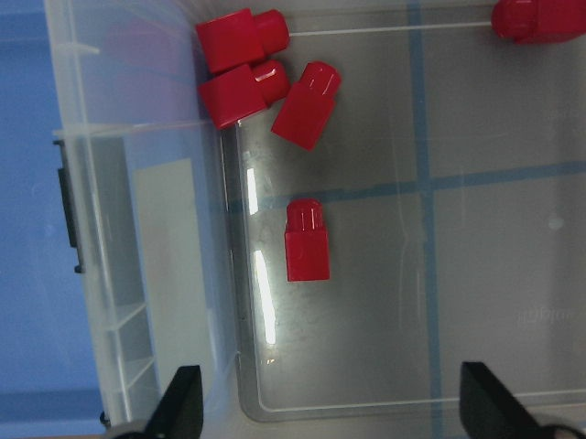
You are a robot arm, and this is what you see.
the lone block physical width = 0.031 metres
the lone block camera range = 0.299 metres
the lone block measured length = 0.058 metres
